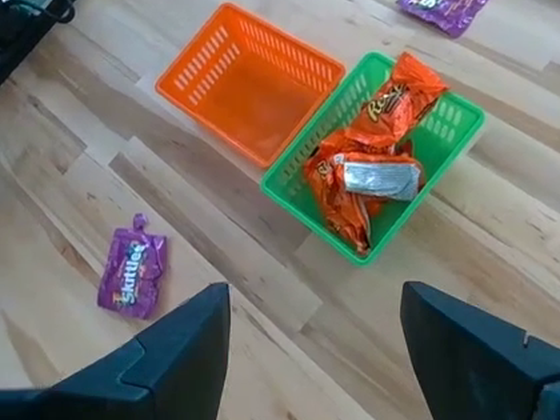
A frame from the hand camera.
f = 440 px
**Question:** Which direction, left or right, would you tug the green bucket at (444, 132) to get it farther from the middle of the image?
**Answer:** Right.

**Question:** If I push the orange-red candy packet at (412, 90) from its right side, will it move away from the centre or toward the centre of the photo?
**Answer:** Toward the centre.

